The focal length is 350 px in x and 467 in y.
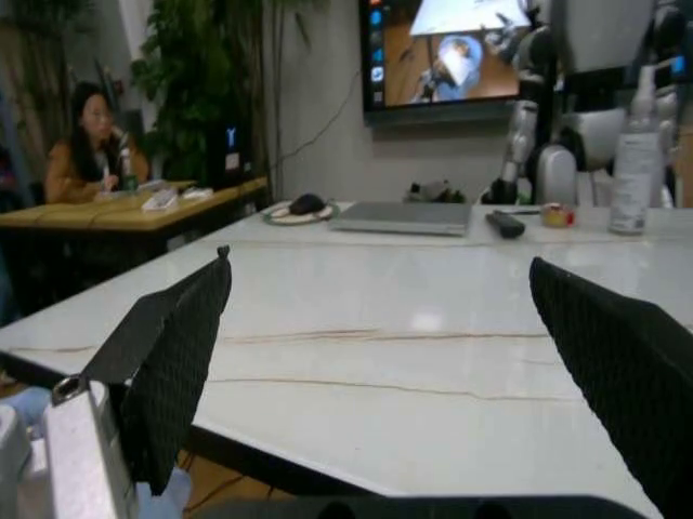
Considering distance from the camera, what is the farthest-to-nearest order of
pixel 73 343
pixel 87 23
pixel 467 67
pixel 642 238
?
1. pixel 87 23
2. pixel 467 67
3. pixel 642 238
4. pixel 73 343

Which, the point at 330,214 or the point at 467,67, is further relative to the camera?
the point at 467,67

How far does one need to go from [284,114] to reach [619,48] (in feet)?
7.733

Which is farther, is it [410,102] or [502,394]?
[410,102]

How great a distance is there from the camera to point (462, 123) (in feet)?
7.727

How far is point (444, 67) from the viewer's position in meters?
2.236

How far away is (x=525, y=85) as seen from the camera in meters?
0.932

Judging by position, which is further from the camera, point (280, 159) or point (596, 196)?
point (280, 159)

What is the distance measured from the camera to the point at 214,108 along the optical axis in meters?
2.497

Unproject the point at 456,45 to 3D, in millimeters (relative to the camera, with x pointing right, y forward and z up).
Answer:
(714, 2185, 1017)

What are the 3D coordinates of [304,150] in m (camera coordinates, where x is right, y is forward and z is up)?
(-0.306, 2.836, 0.675)

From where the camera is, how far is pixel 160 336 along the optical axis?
8.3 cm

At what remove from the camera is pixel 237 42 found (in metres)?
2.589

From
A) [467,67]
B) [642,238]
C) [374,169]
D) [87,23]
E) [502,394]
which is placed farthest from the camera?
[87,23]

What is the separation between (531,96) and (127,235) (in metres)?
1.364

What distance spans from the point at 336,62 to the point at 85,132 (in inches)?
64.09

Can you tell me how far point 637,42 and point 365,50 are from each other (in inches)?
70.27

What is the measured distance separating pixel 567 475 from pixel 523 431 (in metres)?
0.040

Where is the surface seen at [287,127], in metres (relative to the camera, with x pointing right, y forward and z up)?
(-0.448, 2.848, 0.823)

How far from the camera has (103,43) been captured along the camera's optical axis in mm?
3274

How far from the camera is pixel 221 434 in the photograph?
0.322 metres

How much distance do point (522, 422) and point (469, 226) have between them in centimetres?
50.2

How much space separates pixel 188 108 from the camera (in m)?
2.498
